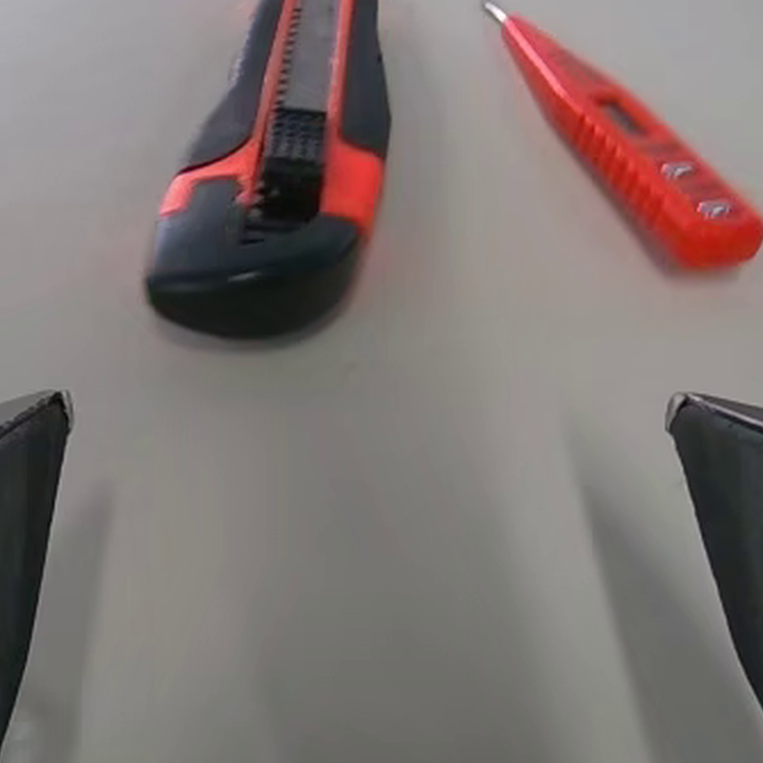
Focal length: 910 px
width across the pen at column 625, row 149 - 1.7 centimeters
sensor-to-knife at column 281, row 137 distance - 16.7 centimeters
